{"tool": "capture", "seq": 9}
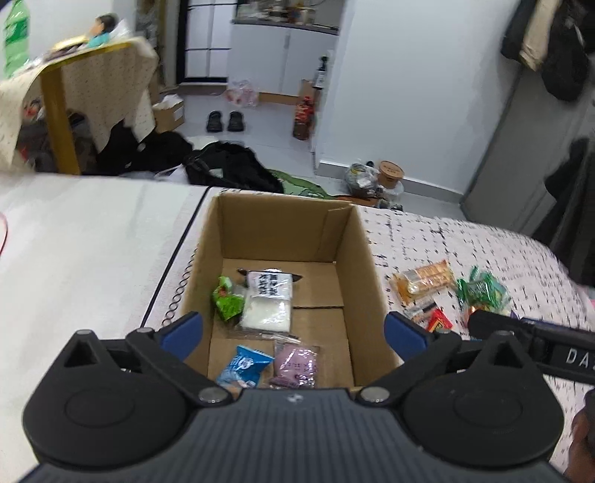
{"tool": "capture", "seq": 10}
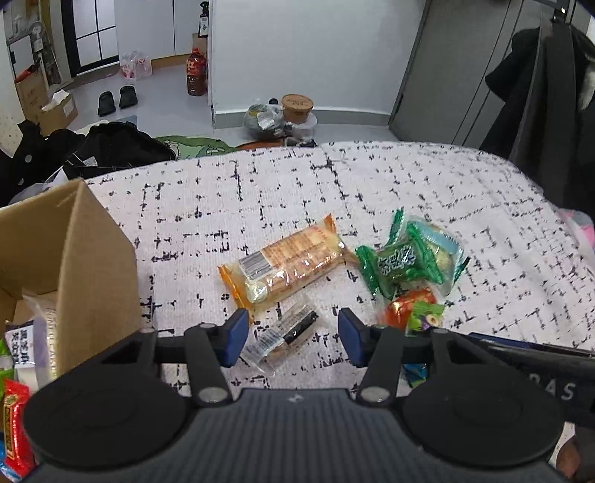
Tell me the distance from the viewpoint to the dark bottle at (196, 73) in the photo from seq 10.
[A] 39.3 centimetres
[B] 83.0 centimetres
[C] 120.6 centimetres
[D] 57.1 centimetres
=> [C]
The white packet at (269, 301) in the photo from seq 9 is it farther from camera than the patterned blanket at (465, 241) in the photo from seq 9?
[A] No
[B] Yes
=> [A]
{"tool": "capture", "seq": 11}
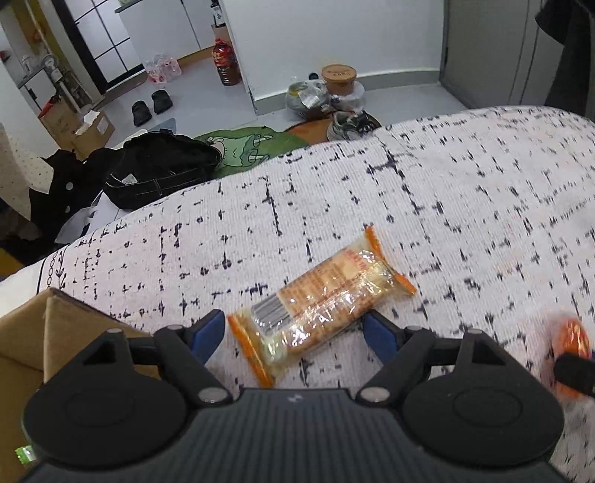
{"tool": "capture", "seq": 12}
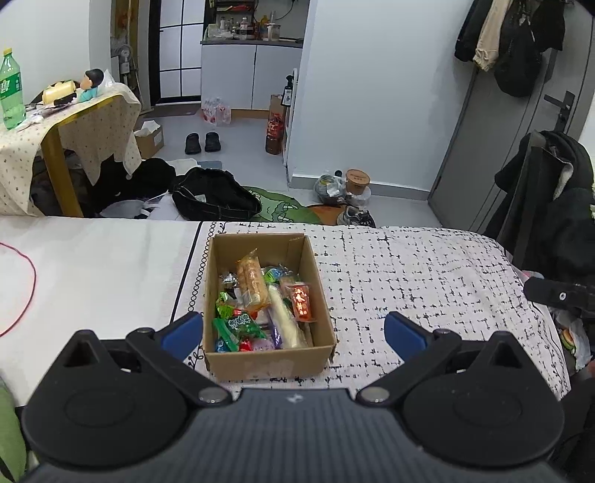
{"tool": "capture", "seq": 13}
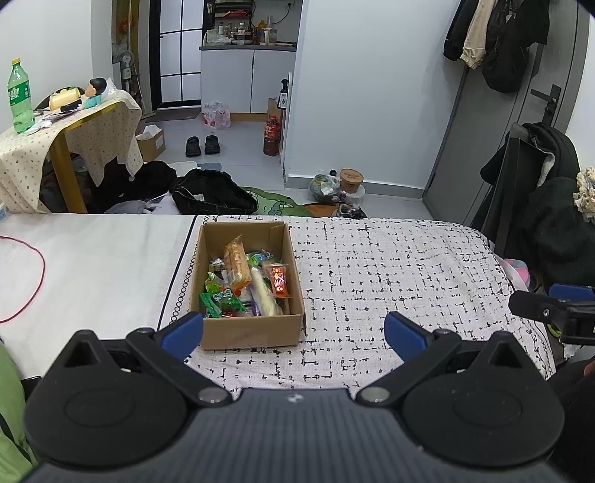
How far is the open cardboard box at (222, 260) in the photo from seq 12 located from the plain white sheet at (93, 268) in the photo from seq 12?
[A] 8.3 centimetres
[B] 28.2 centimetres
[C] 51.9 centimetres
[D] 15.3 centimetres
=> [B]
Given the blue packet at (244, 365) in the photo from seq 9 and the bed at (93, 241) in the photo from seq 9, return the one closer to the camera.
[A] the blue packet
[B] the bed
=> [A]
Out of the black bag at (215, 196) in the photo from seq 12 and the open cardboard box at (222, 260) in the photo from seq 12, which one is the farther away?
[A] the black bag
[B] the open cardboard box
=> [A]
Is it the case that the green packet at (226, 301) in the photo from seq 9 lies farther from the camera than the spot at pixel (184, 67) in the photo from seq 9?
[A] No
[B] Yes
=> [A]
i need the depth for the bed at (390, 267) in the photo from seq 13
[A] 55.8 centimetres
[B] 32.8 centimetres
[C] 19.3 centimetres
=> [A]
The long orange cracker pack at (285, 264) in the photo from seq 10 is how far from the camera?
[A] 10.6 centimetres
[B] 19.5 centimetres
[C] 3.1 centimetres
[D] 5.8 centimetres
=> [B]
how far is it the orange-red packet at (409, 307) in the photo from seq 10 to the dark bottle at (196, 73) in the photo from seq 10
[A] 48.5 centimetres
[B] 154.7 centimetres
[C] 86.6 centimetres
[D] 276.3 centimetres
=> [B]
